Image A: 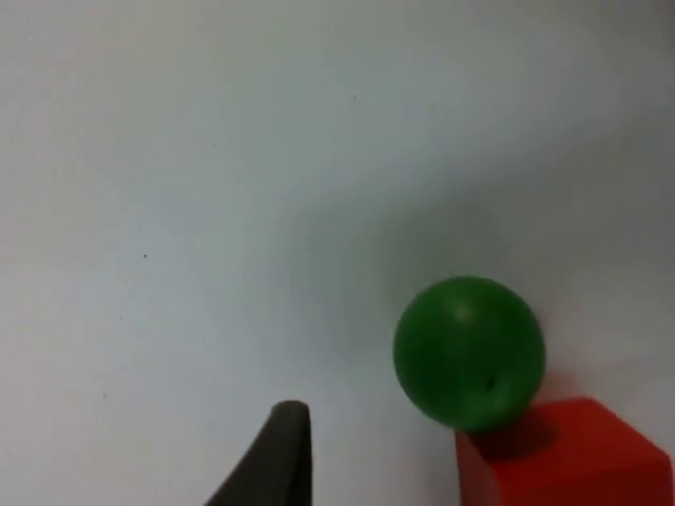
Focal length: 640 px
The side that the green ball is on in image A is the right.
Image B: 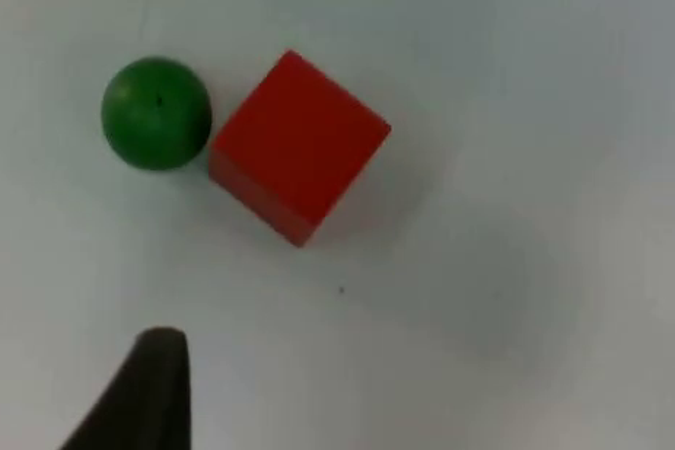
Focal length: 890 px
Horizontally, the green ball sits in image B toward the left.
